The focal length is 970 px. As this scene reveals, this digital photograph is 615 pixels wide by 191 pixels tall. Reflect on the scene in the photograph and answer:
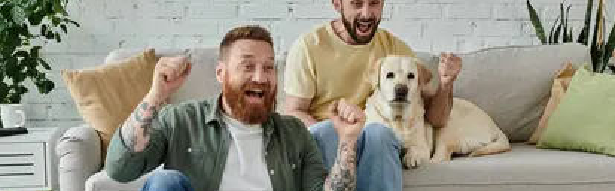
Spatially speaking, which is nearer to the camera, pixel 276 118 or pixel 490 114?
pixel 276 118

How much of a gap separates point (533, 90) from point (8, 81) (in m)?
2.26

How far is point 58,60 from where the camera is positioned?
4.21m

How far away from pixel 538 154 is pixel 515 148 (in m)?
0.17

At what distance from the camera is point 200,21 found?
4.20 m

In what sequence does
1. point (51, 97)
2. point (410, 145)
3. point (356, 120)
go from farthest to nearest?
point (51, 97)
point (410, 145)
point (356, 120)

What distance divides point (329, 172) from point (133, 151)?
47cm

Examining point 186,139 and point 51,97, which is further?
point 51,97

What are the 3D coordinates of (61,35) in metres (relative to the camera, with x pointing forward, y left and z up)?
(4.19, 1.06, 0.26)

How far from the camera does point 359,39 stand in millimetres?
3082

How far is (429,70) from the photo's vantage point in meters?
3.08

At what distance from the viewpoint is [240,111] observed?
2.21 meters

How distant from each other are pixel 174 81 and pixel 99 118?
1076 millimetres

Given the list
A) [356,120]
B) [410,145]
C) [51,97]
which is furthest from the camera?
[51,97]

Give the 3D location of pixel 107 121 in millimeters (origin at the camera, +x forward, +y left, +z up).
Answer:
(3071, 633, -83)

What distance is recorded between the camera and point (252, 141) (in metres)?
2.25

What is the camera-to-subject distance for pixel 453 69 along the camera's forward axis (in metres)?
2.78

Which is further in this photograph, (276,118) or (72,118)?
(72,118)

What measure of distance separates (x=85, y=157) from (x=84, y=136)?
0.07 m

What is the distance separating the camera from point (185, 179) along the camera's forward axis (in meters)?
2.07

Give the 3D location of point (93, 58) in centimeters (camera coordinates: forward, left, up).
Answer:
(421, 93, 16)

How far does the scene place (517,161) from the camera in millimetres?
2968

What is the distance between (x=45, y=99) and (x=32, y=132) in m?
0.79
